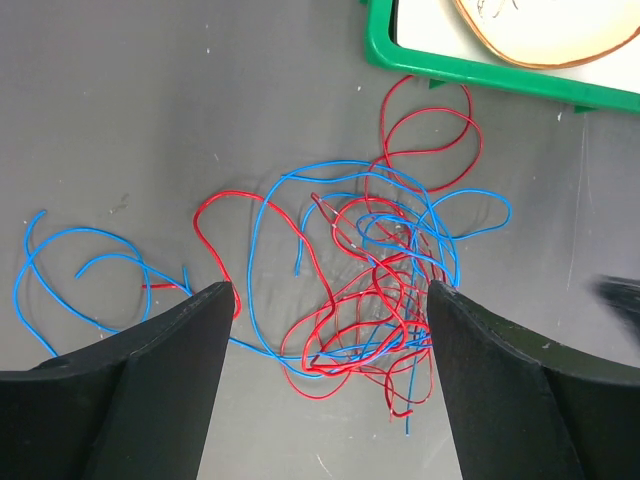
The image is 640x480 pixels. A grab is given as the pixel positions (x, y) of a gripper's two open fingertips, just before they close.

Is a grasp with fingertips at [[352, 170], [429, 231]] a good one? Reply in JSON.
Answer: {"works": false, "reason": "slips"}

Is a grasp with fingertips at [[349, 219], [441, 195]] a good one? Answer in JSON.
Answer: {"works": true}

